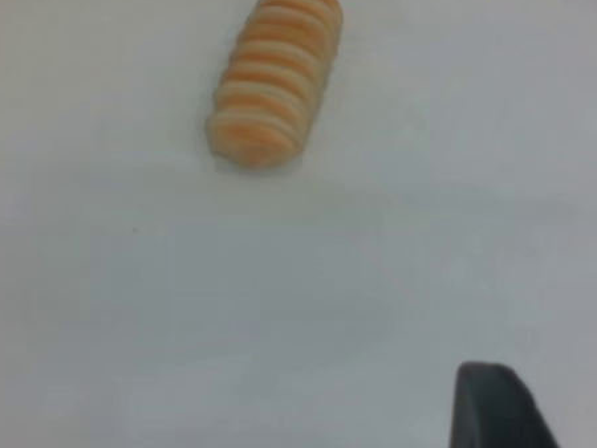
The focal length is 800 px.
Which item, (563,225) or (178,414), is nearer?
(178,414)

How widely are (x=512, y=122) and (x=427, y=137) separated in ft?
0.193

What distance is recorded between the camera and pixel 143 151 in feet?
1.633

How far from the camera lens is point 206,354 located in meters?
0.438

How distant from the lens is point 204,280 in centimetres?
46.0

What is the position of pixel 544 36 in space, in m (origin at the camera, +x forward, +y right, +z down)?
(0.578, 0.171, -0.131)

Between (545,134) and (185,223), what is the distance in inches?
9.52

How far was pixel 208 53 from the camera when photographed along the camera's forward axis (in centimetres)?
54.1

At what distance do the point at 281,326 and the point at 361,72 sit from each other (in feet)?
0.634

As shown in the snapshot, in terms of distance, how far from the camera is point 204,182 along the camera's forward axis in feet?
1.613

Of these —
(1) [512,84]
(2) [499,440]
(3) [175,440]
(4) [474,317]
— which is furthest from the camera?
(1) [512,84]

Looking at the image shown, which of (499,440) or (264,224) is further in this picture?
(264,224)

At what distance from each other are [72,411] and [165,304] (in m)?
0.076

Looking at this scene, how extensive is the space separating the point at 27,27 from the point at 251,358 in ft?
0.906

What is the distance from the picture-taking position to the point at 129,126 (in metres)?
0.505

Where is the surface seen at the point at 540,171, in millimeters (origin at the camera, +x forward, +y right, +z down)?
(521, 152, -33)

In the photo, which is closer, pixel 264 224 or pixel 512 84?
pixel 264 224

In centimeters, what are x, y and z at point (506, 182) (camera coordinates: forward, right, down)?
(51.5, 12.9, -2.6)

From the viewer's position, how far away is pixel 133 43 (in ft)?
1.767

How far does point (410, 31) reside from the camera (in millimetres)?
569

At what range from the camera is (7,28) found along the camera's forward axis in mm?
533

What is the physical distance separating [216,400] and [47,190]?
16.5 cm

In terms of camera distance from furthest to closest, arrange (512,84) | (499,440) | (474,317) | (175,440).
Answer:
(512,84) > (474,317) > (175,440) > (499,440)
